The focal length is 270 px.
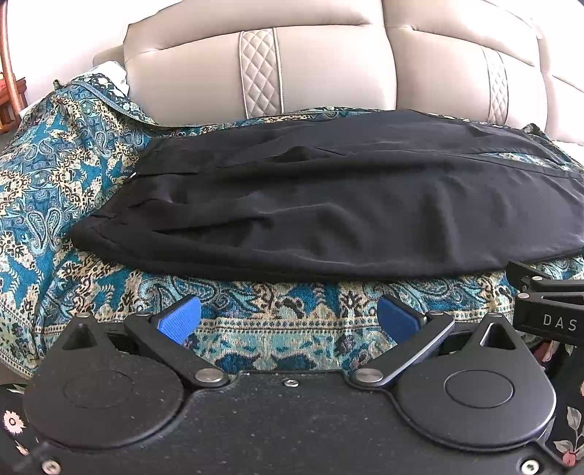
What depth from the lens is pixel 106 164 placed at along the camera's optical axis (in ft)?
1.420

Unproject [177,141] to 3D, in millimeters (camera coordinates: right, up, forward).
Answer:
(-223, 173, 483)

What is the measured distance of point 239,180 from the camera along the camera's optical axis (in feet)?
1.135

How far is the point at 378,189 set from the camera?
31.8cm

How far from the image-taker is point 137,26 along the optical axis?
1.573ft

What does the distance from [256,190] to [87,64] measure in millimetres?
947

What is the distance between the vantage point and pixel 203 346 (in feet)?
0.728

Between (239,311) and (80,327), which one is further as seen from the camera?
(239,311)

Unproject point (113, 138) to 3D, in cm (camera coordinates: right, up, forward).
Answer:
(-37.8, 19.5, 46.7)

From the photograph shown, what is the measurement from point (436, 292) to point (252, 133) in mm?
383

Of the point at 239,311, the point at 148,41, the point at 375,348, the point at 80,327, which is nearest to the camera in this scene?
the point at 80,327

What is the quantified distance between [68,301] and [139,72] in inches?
22.94

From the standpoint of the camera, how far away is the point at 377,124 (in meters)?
0.449

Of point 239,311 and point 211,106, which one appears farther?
point 211,106

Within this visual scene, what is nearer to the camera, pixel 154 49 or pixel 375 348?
pixel 375 348

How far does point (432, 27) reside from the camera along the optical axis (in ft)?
1.680

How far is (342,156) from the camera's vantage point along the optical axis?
321 millimetres

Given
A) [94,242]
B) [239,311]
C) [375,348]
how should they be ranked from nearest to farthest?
1. [375,348]
2. [239,311]
3. [94,242]

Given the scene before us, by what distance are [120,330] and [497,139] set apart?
655mm

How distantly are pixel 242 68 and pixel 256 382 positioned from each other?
62.5 cm

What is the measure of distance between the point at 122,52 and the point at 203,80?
14.73 inches

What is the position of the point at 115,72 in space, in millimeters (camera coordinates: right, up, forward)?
(-444, 399, 495)

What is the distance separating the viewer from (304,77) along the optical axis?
0.548m
